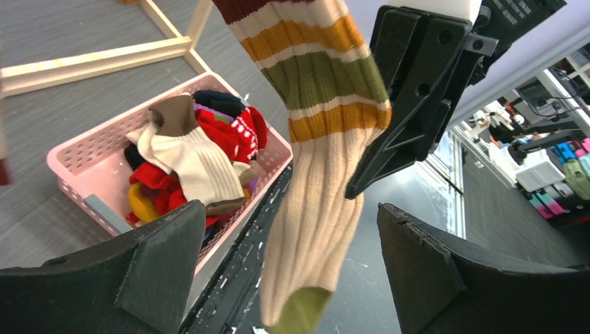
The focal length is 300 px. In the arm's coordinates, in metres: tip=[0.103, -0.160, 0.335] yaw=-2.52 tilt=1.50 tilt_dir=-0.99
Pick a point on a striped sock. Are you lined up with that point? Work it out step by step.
Striped sock: at (339, 122)
Where the gripper would land if lowered vertically: (148, 310)
Offset right in the picture ≈ 0.019 m
Offset up in the picture ≈ 0.049 m
Picture right, in the arm's axes = (cos(yaw), sin(yaw)) = (cos(-2.52), sin(-2.52)) = (-0.813, -0.582)
Picture up, in the arm's axes = (-sin(yaw), cos(yaw)) = (0.582, -0.813)
Move = offset right × picture right + offset up × picture up = 0.019 × (-0.813, -0.582) + 0.049 × (0.582, -0.813) = (0.013, -0.051) m
New position = tip + move = (0.103, -0.160) + (0.013, -0.051) = (0.116, -0.211) m
Length of the move = √(0.013² + (-0.051)²) = 0.053 m
Lined up (within 0.02 m)? 0.053 ≥ 0.02, so no
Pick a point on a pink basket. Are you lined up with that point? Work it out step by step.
Pink basket: at (87, 161)
Where the gripper would land if lowered vertically: (148, 310)
Offset right in the picture ≈ -0.127 m
Offset up in the picture ≈ 0.163 m
Picture right, in the arm's axes = (cos(yaw), sin(yaw)) = (cos(-2.52), sin(-2.52)) = (-0.813, -0.582)
Picture up, in the arm's axes = (-sin(yaw), cos(yaw)) = (0.582, -0.813)
Move = offset right × picture right + offset up × picture up = -0.127 × (-0.813, -0.582) + 0.163 × (0.582, -0.813) = (0.198, -0.059) m
New position = tip + move = (0.103, -0.160) + (0.198, -0.059) = (0.301, -0.219) m
Length of the move = √(0.198² + (-0.059)²) = 0.207 m
Lined up (within 0.02 m)? 0.207 ≥ 0.02, so no
